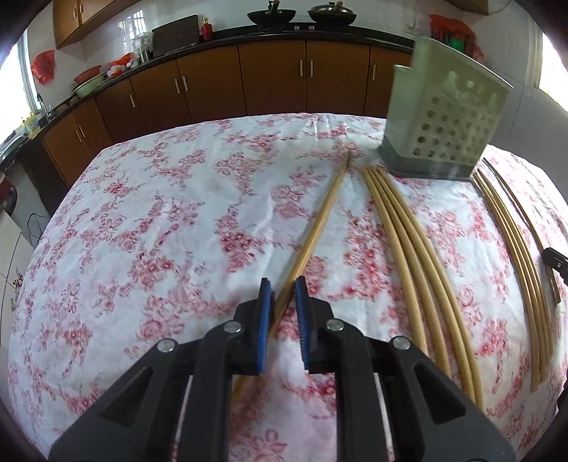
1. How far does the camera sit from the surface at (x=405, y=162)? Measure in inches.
Approximately 7.3 inches.
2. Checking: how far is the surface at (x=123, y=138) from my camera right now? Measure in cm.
Approximately 124.4 centimeters.
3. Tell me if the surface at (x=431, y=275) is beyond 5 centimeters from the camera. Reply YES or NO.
YES.
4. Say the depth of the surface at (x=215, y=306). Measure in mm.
Approximately 124 millimeters.
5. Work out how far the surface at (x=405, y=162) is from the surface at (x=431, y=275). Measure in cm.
Approximately 11.7 centimeters.
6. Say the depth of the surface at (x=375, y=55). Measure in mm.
Approximately 872 millimeters.
